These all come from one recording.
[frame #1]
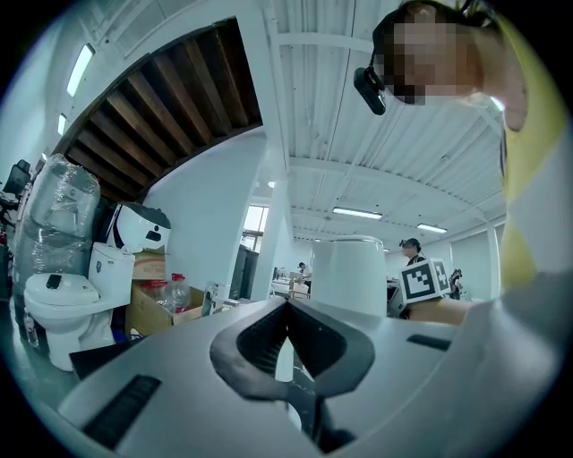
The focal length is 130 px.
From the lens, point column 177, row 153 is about 4 ft away.
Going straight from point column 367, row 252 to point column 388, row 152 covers 8 ft.
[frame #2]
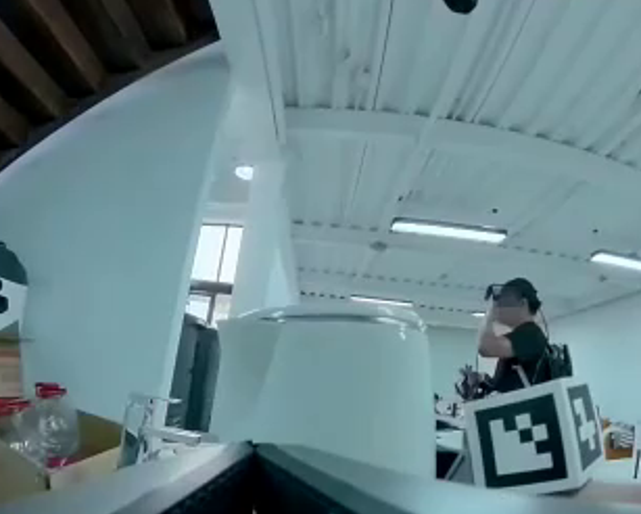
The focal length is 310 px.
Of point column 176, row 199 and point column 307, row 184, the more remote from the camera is point column 307, row 184.
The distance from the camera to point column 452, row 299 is 15 ft.
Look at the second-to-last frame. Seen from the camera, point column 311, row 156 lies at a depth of 7 ft.
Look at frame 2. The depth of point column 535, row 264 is 13 ft.
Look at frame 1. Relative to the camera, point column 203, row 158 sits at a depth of 5 ft.
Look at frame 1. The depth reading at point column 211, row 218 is 4 ft.
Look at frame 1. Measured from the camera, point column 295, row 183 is 10 ft away.
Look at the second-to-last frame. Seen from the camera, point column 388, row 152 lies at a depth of 5 ft.
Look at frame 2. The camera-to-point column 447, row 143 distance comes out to 7 ft.
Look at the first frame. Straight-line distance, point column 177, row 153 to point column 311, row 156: 7 ft.
